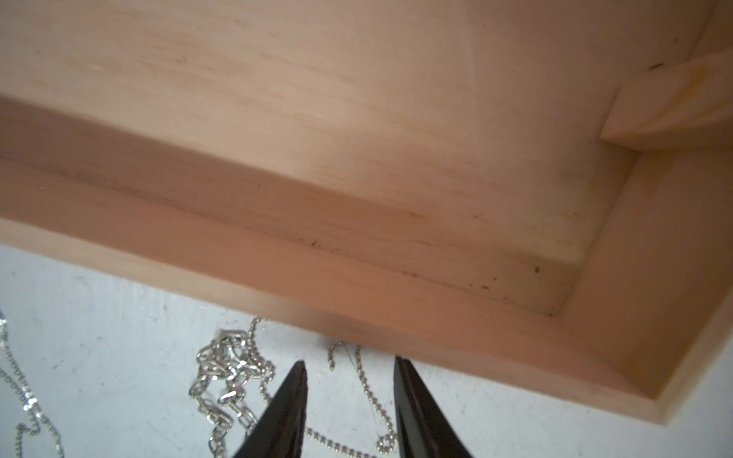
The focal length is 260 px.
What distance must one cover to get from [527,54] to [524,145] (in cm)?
2.6

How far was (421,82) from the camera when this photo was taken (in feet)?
0.279

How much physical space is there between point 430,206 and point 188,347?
0.121m

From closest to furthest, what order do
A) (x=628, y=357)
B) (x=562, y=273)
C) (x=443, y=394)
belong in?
(x=628, y=357)
(x=562, y=273)
(x=443, y=394)

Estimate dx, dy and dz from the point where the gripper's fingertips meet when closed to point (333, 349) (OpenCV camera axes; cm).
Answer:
(-1.0, -0.1, 1.9)

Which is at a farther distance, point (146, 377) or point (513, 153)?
point (146, 377)

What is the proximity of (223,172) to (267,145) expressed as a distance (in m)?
0.019

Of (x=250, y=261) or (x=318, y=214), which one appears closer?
(x=250, y=261)

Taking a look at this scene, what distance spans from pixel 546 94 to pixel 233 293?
11.1cm

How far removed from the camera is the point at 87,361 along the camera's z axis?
0.398ft

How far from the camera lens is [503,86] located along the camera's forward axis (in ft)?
0.276

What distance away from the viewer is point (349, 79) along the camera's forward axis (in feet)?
0.281

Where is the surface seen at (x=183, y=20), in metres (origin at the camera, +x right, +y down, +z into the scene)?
(-0.055, -0.063, 0.083)

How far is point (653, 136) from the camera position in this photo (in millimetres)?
71

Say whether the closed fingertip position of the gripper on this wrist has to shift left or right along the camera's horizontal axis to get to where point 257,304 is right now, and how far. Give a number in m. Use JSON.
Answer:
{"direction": "left", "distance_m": 0.025}

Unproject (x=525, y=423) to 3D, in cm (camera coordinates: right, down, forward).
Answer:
(8.1, 8.6, 12.1)

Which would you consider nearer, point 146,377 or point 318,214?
point 318,214

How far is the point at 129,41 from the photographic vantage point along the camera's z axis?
0.085 metres

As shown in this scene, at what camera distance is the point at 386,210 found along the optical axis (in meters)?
0.095

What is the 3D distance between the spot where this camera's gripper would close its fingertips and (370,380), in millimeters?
28

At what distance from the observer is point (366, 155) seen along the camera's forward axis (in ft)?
0.298

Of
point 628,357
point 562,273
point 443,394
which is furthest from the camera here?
point 443,394

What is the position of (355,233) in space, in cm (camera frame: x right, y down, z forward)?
(0.1, 0.2, 9.7)

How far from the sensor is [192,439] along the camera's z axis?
0.130 meters

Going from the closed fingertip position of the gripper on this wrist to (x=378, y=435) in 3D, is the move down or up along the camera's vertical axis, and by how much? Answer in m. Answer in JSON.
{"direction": "down", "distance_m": 0.044}

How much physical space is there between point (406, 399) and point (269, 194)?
0.259ft

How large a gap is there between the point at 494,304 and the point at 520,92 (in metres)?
0.069
